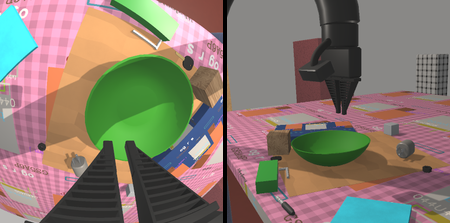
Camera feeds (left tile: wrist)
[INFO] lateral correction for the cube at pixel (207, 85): right
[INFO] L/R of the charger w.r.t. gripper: left
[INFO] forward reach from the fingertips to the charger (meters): 0.088
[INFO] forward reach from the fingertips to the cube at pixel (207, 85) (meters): 0.074
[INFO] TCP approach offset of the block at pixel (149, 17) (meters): 0.097
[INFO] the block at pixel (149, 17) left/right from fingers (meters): right by 0.056
